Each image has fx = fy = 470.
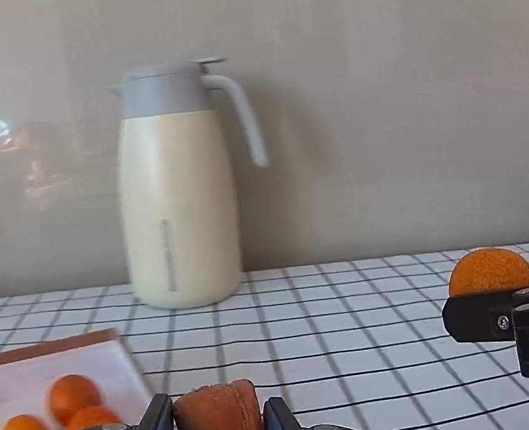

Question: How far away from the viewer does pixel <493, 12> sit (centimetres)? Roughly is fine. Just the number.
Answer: 65

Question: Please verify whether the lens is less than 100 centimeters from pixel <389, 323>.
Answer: Yes

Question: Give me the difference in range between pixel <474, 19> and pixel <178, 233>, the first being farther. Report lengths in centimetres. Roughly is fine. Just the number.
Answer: 15

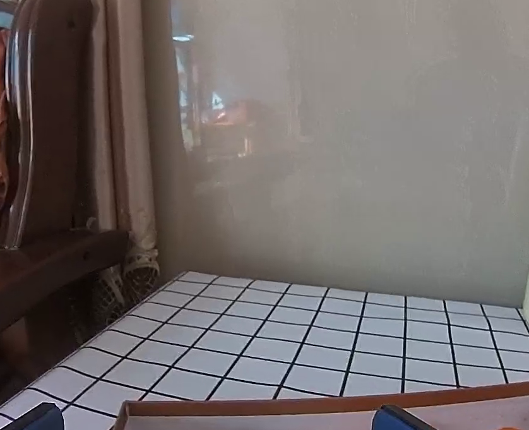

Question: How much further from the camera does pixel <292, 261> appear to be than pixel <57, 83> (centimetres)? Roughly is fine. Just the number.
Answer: 10

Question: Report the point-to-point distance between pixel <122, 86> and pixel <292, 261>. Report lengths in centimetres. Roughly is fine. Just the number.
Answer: 33

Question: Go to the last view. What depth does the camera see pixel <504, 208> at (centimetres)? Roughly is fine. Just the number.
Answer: 54

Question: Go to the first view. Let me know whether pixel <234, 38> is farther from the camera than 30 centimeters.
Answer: Yes

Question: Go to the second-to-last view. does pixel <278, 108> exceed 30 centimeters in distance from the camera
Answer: Yes

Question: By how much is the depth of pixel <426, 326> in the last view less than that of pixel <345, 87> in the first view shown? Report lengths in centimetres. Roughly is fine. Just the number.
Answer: 18

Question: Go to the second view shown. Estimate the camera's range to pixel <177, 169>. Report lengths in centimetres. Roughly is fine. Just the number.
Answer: 66

